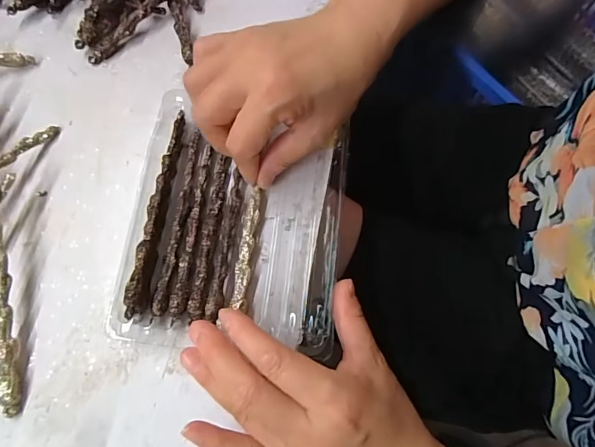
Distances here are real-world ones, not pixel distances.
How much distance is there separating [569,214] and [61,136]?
1.204 ft

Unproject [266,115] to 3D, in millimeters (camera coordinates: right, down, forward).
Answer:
(-18, -63, 245)

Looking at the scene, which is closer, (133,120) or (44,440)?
(44,440)

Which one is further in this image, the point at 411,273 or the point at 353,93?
the point at 411,273

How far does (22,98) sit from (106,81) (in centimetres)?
6.5

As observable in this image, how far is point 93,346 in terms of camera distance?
0.887ft

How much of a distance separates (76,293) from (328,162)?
0.658ft

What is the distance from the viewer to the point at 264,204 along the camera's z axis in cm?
30.6

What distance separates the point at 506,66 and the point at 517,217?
2.864 feet

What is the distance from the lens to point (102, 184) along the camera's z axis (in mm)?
308

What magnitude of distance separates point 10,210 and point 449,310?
0.39 meters

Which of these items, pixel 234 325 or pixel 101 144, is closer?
pixel 234 325

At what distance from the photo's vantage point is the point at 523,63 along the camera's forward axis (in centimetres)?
104.7

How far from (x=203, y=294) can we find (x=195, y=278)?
0.043 ft

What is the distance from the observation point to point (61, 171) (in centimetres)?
30.8

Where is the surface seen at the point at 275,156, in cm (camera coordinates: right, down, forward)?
(-1.5, -4.5, 27.9)

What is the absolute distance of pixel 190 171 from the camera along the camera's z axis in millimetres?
307

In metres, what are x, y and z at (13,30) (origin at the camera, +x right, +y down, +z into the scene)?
(-0.237, -0.161, 0.347)

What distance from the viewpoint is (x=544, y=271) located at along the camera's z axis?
0.944 ft

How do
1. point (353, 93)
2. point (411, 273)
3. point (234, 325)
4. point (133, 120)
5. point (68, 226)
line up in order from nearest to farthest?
point (234, 325) → point (353, 93) → point (68, 226) → point (133, 120) → point (411, 273)

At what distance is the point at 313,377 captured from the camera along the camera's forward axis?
8.90 inches

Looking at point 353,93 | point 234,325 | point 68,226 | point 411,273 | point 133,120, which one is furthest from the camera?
point 411,273

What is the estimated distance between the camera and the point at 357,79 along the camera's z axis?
26.3 cm
